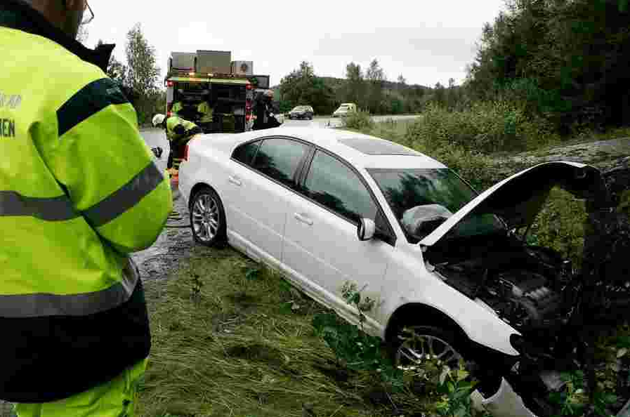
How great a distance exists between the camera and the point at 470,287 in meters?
3.05

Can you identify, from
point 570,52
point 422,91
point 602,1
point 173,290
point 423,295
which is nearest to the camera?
point 423,295

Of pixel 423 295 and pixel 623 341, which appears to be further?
pixel 423 295

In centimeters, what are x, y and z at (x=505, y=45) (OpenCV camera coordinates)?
(629, -538, 1621)

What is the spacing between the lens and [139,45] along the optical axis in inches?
1300

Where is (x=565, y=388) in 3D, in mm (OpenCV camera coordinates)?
(1317, 947, 2575)

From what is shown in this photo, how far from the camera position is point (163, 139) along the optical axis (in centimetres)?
1776

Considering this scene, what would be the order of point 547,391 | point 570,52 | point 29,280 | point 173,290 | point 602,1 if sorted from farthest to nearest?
point 570,52
point 602,1
point 173,290
point 547,391
point 29,280

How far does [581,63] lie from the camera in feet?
30.3

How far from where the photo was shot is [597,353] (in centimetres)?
261

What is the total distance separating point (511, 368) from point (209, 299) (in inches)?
93.0

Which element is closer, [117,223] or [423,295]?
[117,223]

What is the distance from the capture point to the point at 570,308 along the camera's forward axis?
272cm

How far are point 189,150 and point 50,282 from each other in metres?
4.70

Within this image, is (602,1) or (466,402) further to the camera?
(602,1)

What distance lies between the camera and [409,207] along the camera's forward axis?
3.73 m

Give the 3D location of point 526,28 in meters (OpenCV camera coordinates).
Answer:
(6.57, -5.60, 15.23)

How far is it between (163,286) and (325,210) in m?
1.62

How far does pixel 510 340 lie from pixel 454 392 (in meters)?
0.73

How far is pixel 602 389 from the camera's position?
2.29 m

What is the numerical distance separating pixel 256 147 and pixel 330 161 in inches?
42.9

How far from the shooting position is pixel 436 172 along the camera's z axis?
425 centimetres

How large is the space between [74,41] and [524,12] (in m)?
17.3
